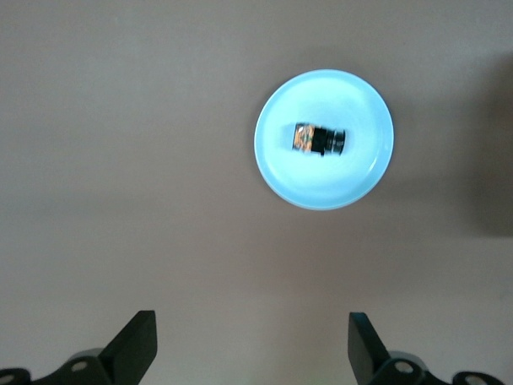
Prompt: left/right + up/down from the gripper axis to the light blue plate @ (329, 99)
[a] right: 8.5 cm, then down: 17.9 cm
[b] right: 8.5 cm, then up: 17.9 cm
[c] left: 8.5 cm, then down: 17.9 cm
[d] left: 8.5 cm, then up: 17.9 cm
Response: b

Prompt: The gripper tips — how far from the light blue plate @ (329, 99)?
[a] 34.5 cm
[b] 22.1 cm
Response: a

